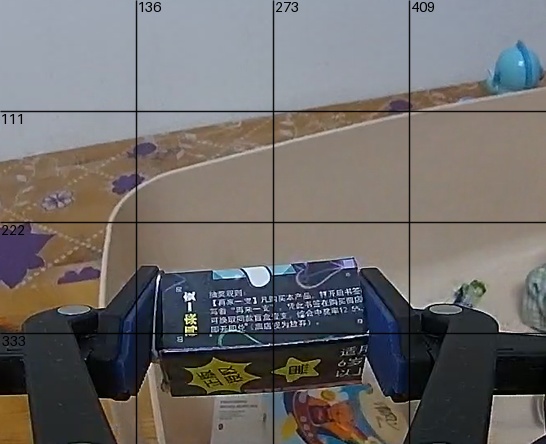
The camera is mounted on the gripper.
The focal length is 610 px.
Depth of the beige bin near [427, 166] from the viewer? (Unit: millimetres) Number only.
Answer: 334
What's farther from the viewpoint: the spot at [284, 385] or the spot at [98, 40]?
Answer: spot at [98, 40]
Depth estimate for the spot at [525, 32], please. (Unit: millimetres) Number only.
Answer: 591
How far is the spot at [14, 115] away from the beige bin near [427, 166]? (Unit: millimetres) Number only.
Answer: 396
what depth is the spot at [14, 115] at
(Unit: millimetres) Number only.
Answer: 538
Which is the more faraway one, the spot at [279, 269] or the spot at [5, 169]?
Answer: spot at [5, 169]
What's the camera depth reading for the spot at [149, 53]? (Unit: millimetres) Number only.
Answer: 530
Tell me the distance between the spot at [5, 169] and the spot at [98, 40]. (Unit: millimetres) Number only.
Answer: 157
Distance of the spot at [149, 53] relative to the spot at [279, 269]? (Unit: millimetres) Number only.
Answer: 436
